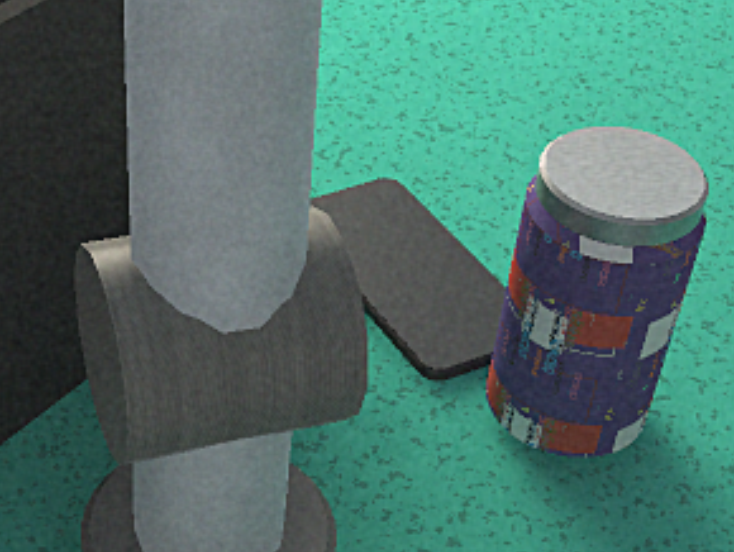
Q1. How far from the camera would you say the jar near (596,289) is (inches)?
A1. Around 26.3 in

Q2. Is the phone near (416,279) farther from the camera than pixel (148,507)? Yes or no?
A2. Yes

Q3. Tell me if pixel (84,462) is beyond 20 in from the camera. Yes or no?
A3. Yes

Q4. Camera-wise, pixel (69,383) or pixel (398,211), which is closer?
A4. Pixel (69,383)

